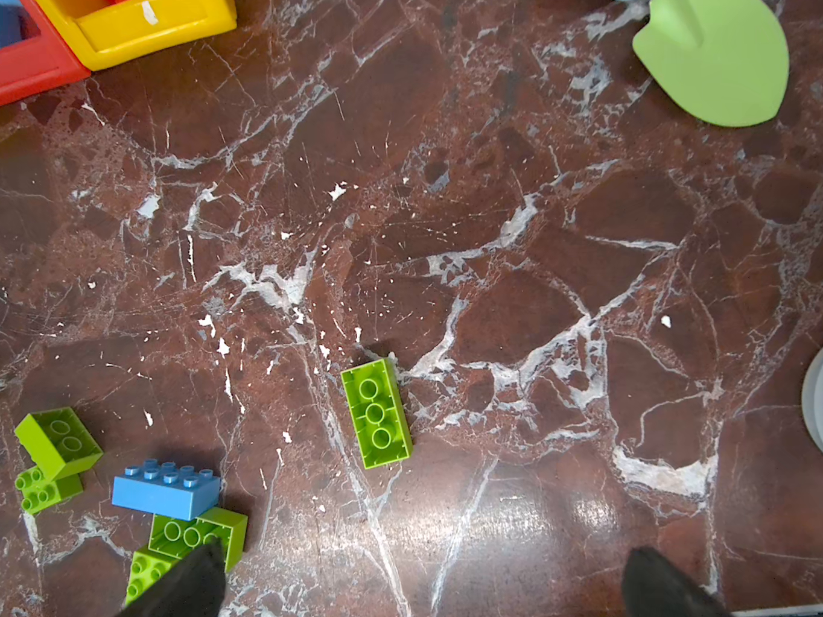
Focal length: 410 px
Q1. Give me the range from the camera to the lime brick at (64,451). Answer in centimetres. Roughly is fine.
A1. 31

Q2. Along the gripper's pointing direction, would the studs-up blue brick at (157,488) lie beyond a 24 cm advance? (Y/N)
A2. N.

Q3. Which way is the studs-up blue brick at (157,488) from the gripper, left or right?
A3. left

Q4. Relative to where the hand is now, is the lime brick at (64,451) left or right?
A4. left

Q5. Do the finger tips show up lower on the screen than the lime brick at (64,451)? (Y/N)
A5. Y.

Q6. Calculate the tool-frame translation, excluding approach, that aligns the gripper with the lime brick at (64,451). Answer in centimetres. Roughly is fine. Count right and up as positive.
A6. -26, -13

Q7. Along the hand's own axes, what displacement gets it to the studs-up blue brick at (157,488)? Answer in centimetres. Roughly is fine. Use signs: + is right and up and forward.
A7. -18, -13, 15

